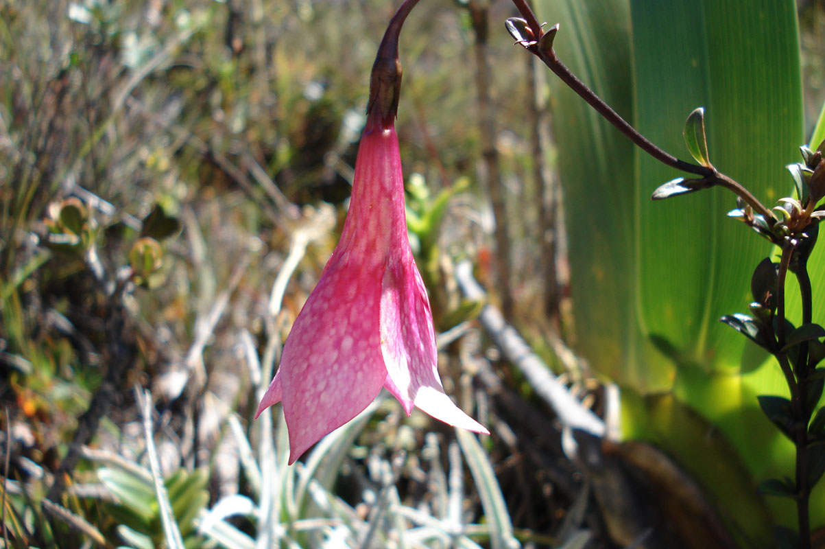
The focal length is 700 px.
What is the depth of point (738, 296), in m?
0.17
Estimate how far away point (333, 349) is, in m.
0.13
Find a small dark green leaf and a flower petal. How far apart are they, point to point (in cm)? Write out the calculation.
Small dark green leaf: at (697, 137), depth: about 12.8 cm
Flower petal: at (333, 353), depth: about 13.1 cm
Gap in the image plane: about 7.8 cm
Depth gap = 13.1 - 12.8 = 0.3 cm
Straight-line distance = sqrt(gap in the image plane^2 + depth gap^2) = sqrt(7.8^2 + 0.3^2) = 7.8 cm
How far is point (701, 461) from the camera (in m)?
0.19
